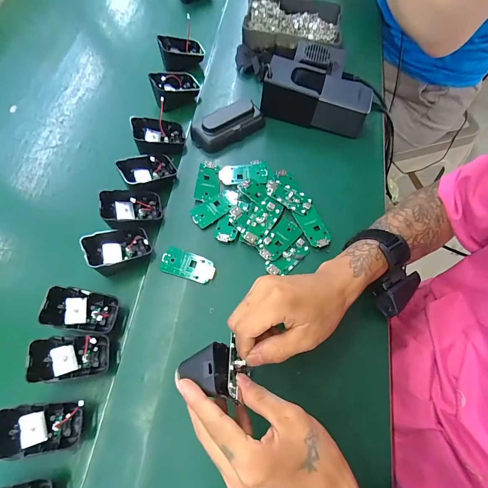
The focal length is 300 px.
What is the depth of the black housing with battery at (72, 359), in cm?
30.9
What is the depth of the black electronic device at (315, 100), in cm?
44.4
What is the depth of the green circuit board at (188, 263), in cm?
35.9
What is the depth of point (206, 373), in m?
0.230
